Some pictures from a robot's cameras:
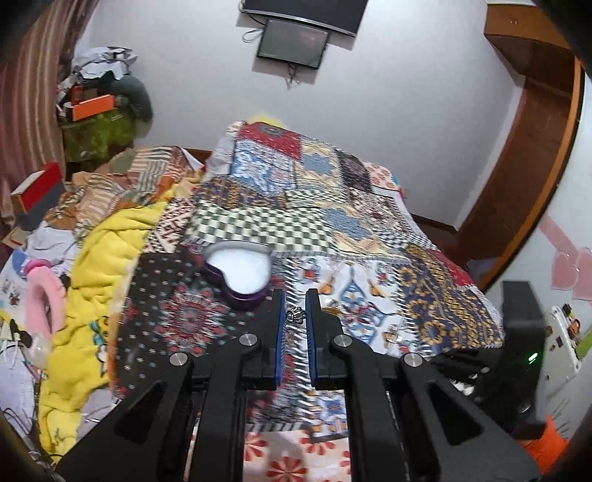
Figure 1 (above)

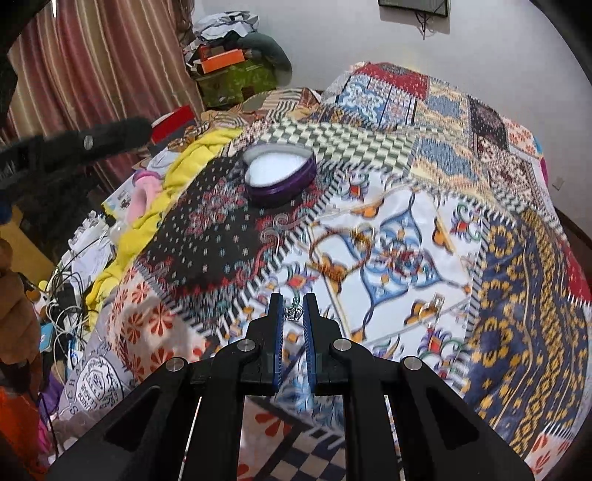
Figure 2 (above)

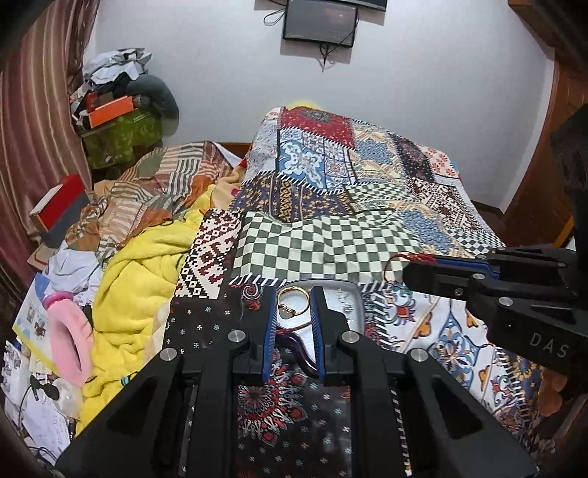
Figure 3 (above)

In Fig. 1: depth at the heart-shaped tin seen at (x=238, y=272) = 28.9 centimetres.
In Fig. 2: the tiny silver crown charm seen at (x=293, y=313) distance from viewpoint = 18.5 centimetres.
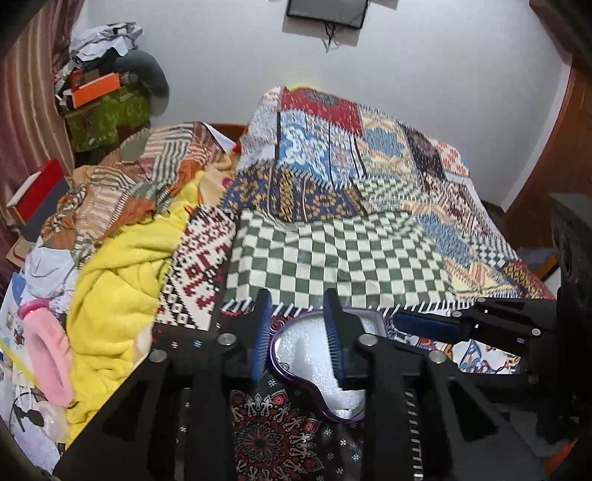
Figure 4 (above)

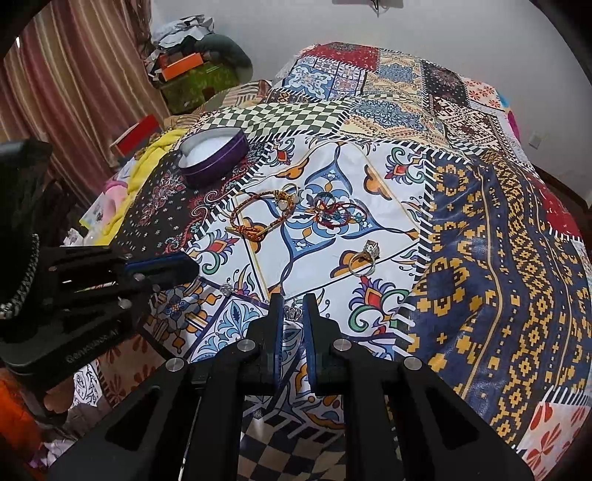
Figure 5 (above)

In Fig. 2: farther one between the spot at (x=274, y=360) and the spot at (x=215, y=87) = The spot at (x=215, y=87).
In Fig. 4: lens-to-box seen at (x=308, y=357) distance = 16.1 centimetres.
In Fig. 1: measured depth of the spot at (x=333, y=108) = 134.8 centimetres.
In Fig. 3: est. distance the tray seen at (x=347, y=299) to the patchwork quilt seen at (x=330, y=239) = 10.6 centimetres.
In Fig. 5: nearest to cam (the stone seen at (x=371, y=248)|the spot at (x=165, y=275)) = The spot at (x=165, y=275).
